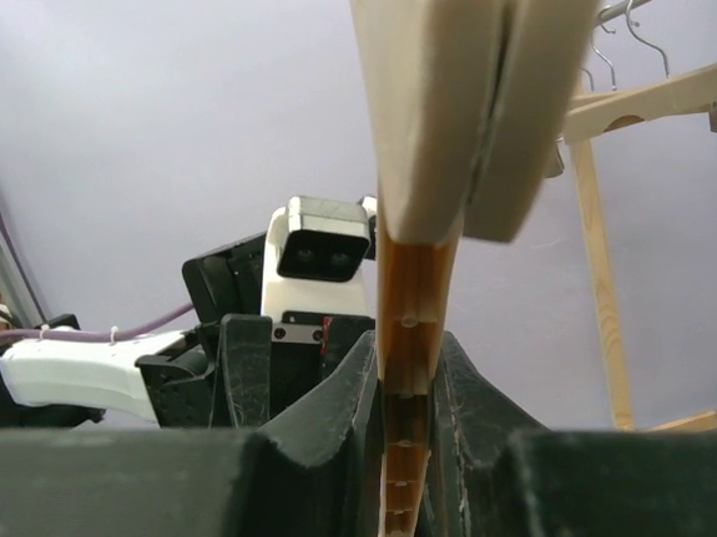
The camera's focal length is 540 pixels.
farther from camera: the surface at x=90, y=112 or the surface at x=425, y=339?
The surface at x=90, y=112.
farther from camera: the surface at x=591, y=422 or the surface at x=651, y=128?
The surface at x=591, y=422.
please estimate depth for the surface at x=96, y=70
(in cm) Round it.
72 centimetres.
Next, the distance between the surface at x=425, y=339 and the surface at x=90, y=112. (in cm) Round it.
76 centimetres.
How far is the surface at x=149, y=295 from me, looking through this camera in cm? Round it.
79 centimetres.
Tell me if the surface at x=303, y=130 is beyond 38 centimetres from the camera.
Yes.
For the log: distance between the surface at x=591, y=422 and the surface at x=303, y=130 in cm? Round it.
62 centimetres.
